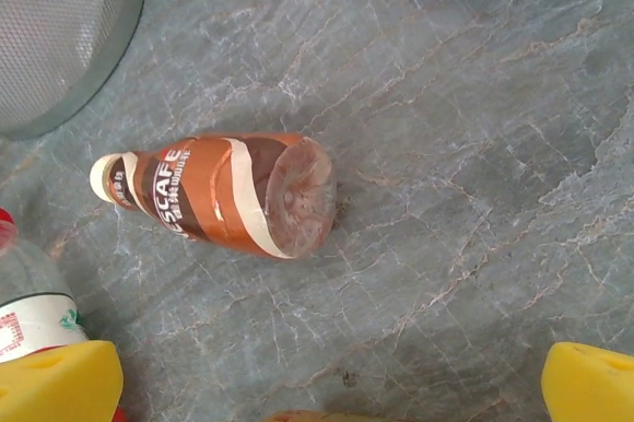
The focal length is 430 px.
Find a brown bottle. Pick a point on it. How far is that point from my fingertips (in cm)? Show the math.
Where the fingertips would meet: pixel (331, 361), depth ≈ 9.3 cm
Brown bottle: pixel (222, 196), depth ≈ 18.5 cm
Ahead = object depth - fingertip depth = 18.5 - 9.3 = 9.2 cm
Right of the fingertips ≈ -4.7 cm
Down from the fingertips ≈ -3.7 cm
Distance = √(ahead² + right² + down²) = √(9.2² + (-4.7)² + (-3.7)²) = 11.0 cm
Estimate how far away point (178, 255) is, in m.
0.264
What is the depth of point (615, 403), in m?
0.071
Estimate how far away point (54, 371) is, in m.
0.075
